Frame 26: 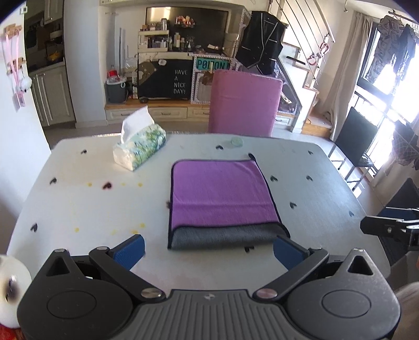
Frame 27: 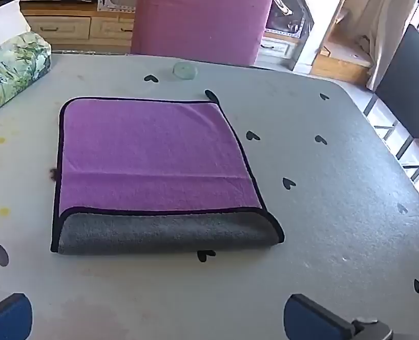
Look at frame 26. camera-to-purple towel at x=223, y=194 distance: 536mm.
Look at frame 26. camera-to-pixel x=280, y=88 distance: 1782mm.
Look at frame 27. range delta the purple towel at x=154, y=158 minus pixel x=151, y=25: -1330mm.
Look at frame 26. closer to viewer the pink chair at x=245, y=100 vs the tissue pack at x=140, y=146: The tissue pack.
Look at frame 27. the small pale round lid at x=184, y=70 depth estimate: 750mm.
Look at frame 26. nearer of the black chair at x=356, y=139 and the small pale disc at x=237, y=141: The small pale disc.
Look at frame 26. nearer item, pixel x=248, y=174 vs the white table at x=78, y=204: The white table at x=78, y=204.
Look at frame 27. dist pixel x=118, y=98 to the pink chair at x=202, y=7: 1487mm.
